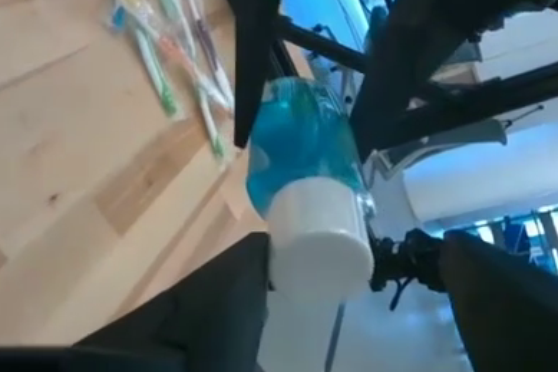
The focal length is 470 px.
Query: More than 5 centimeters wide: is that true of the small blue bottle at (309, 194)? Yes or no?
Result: No.
